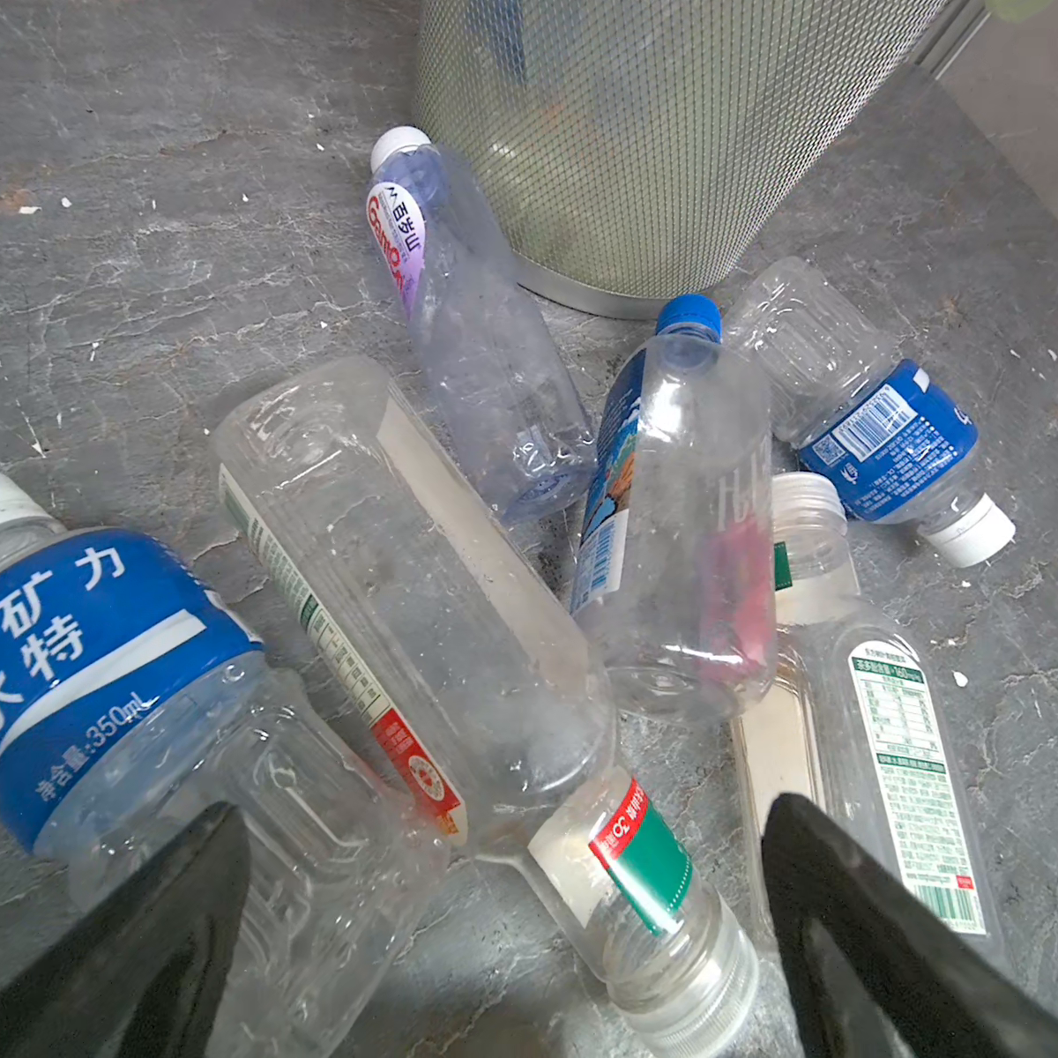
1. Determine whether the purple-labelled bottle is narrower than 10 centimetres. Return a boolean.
true
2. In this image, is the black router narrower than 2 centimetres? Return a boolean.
black router not found
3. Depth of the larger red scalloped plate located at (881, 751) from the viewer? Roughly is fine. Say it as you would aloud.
not in the image
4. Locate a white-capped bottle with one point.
(77, 659)
